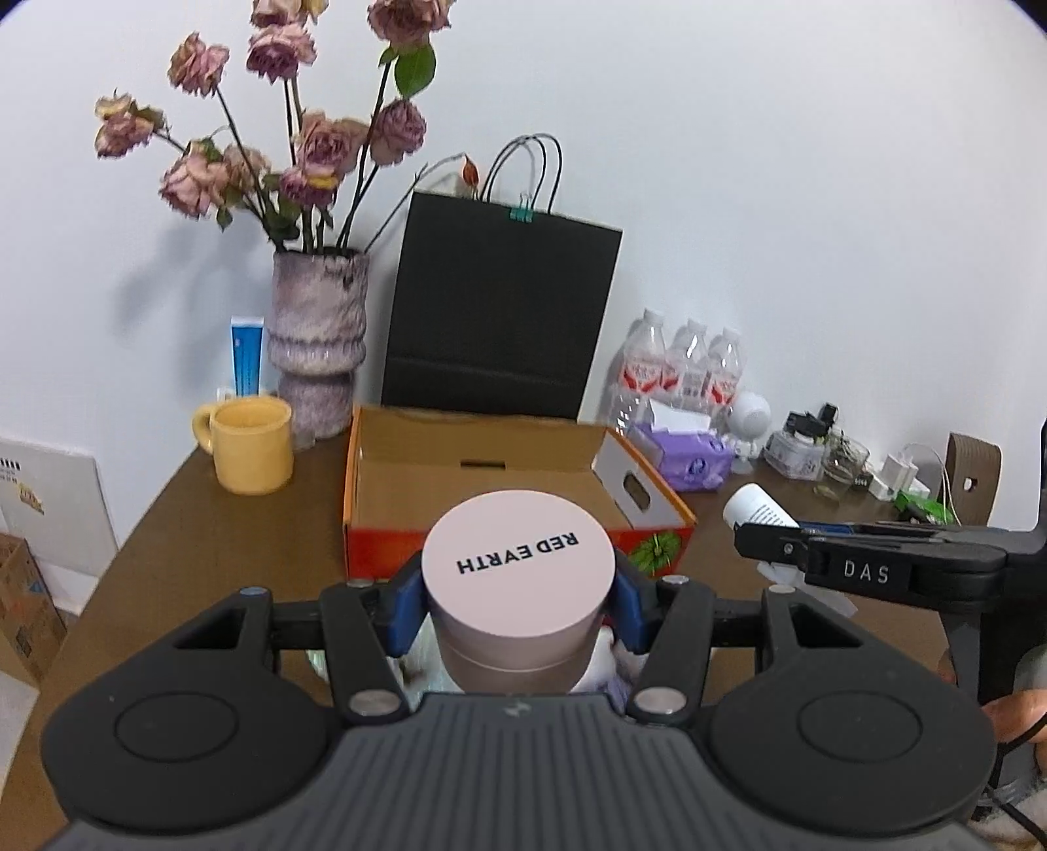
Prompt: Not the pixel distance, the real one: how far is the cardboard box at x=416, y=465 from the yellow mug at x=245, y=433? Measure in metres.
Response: roughly 0.220 metres

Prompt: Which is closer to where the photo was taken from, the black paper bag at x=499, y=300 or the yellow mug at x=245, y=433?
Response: the yellow mug

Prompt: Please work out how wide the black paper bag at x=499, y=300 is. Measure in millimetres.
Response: roughly 253 millimetres

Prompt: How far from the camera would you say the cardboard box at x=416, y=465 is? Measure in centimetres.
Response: roughly 60.0 centimetres

